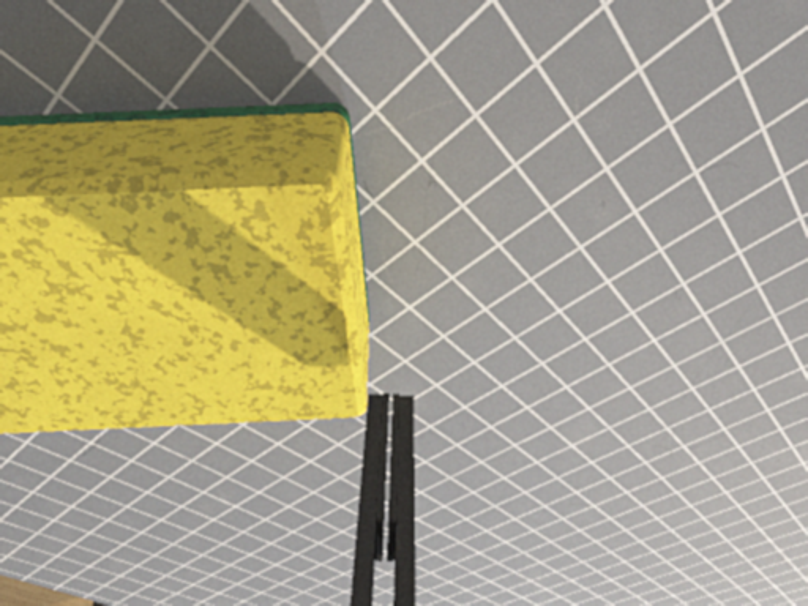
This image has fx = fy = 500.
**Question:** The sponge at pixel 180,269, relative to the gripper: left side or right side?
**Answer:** left

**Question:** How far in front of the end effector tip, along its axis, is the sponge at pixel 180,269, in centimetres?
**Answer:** 0.6 cm

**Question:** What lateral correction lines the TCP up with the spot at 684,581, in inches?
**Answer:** right 6.5 in

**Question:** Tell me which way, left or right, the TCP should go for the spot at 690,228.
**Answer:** right

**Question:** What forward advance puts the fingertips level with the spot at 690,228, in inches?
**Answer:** 1.9 in

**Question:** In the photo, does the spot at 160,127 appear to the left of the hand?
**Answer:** yep

